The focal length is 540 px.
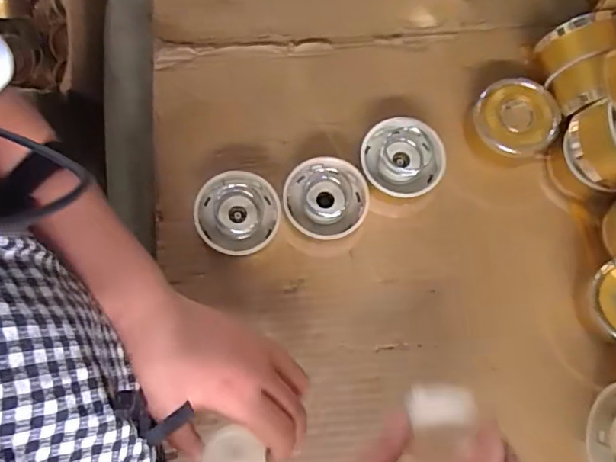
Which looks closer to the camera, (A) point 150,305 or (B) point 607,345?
(A) point 150,305

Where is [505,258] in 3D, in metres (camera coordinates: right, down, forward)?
(0.159, 0.023, 0.452)

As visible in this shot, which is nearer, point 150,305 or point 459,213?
point 150,305

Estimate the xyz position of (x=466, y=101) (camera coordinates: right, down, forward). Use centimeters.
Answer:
(13.8, -11.4, 48.5)

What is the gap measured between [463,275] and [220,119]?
24.1 cm

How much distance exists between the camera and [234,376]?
1.101 feet

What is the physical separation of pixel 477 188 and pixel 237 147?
20.5 cm

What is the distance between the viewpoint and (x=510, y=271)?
450 mm

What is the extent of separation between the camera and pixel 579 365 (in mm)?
436

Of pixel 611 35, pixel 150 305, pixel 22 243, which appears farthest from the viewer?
pixel 611 35

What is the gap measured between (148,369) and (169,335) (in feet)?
0.08

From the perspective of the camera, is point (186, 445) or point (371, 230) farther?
point (371, 230)

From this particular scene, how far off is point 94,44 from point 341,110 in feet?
0.85

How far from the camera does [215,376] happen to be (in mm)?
333

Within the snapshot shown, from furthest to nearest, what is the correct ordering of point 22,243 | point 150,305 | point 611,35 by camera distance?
point 611,35 > point 150,305 > point 22,243

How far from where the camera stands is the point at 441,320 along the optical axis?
43.9 centimetres

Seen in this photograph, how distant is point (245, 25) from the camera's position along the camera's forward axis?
1.604 feet

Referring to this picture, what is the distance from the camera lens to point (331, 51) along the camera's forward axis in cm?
48.8

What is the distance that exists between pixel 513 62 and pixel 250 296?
1.016ft

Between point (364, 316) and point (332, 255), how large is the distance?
5.5cm

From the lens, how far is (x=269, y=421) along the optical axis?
1.136ft

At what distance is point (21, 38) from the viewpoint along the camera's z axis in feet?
2.45

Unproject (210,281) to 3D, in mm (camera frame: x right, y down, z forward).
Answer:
(-79, 41, 435)
